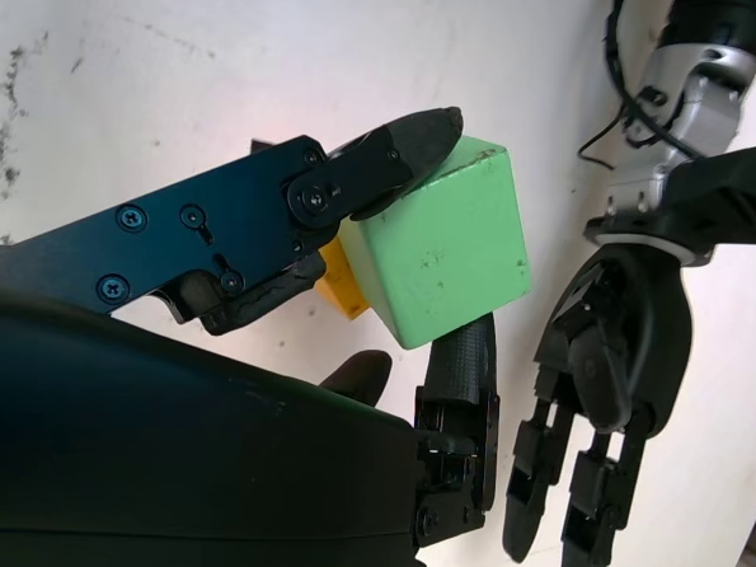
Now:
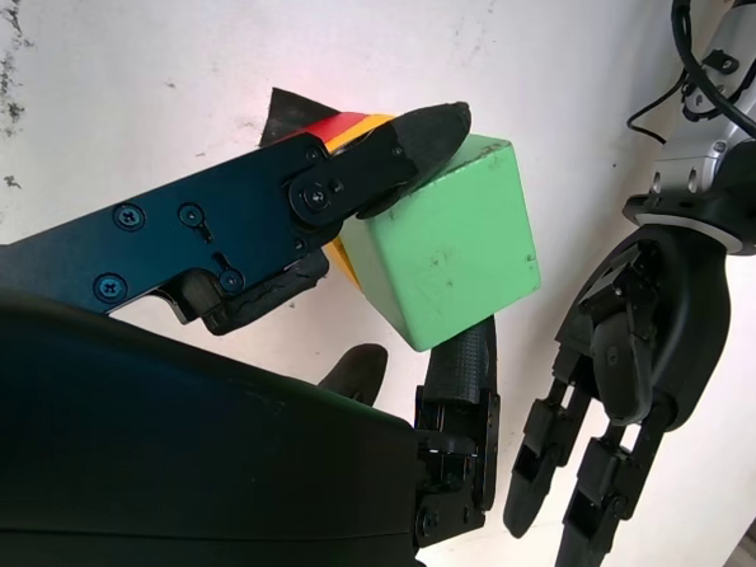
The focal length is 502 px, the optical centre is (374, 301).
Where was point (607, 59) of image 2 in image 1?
[554, 98]
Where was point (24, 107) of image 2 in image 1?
[19, 171]
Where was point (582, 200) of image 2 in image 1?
[545, 226]
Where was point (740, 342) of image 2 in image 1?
[709, 351]
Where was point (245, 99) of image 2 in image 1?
[226, 152]
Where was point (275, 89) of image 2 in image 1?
[253, 141]
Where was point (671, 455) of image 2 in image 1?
[659, 468]
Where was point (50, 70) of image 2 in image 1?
[43, 136]
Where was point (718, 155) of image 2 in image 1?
[662, 177]
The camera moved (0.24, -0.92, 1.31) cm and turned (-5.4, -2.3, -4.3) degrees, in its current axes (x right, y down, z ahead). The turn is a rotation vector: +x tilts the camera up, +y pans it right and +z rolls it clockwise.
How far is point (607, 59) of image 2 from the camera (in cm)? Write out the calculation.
Match in image 1: (554, 98)
Lens distortion: small
Corrected for the turn = (554, 98) rotated by (5.4, 2.3, 4.3) degrees = (603, 53)
Parallax in y = 53 - 59 = -6 px, too small to triangulate
Estimated depth ~ 30.5 cm
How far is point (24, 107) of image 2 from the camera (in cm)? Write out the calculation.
Match in image 1: (19, 171)
Lens distortion: small
Corrected for the turn = (19, 171) rotated by (5.4, 2.3, 4.3) degrees = (50, 97)
Parallax in x = 50 - 24 = 26 px
Pixels from centre = 50 - 374 = -324 px
Depth = (focal length * move right - pixels from centre * move ahead) / parallax = (502 * 0.24 - (-324) * 1.31) / 26 = (120.48 - (-424.44)) / 26 = 544.92 / 26 = 21.0 cm
